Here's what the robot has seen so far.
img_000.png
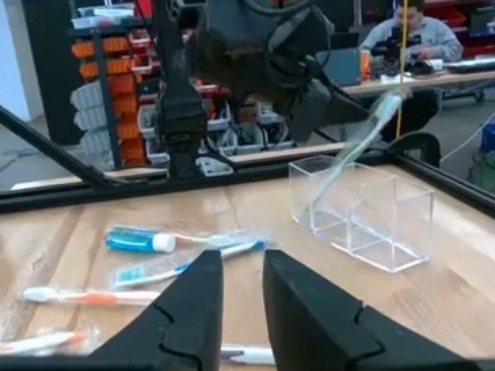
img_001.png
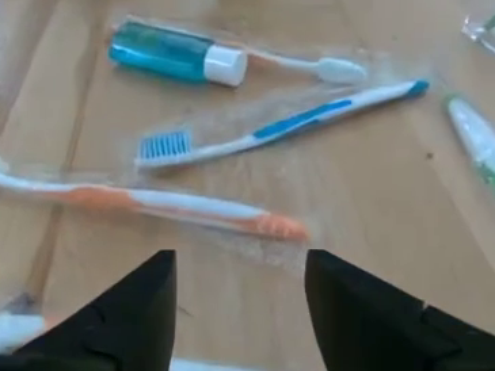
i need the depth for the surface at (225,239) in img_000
0.552 m
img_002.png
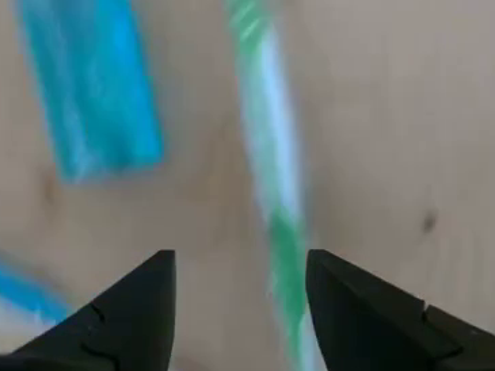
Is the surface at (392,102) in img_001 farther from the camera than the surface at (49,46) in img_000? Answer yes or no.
no
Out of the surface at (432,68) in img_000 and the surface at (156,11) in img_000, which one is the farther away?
the surface at (432,68) in img_000
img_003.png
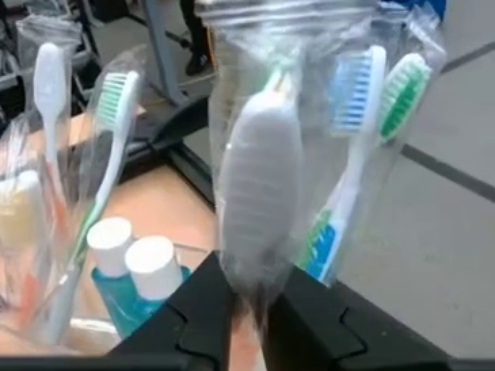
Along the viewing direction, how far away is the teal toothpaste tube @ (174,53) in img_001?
0.276 m
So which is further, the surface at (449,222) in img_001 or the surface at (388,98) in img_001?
the surface at (388,98) in img_001
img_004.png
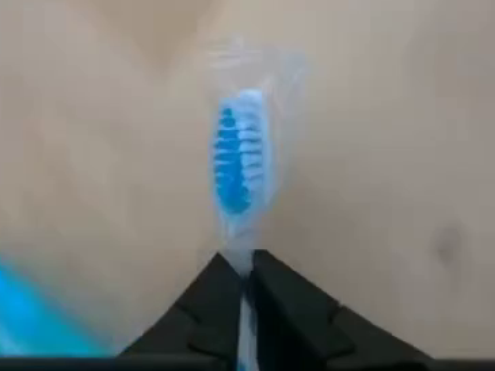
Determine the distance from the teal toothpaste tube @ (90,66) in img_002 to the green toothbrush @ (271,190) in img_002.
0.072 m
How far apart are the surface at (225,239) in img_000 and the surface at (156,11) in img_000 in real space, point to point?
0.349 m
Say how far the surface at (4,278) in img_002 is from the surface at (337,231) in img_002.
0.122 m
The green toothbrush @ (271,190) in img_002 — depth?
0.152 m
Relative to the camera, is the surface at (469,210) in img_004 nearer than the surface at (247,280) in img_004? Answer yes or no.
no
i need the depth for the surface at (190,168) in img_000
0.748 m
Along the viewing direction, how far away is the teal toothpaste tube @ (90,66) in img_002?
0.132 m
